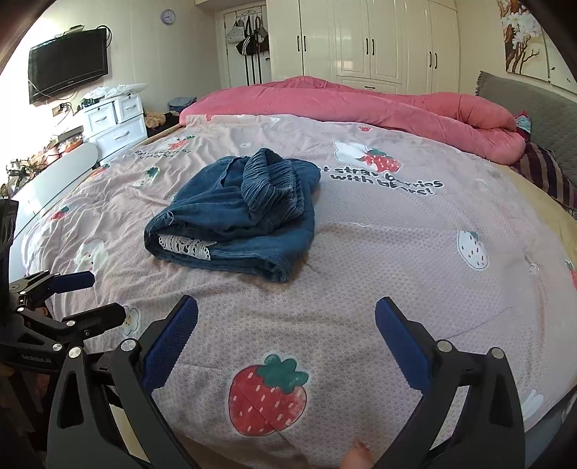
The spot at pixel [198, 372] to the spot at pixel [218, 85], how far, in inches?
145.5
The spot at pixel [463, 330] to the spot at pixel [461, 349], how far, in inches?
0.8
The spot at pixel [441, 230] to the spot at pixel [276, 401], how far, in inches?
10.0
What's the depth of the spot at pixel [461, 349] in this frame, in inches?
4.8
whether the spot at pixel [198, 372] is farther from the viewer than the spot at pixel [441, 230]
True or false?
False
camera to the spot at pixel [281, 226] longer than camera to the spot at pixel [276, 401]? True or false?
True
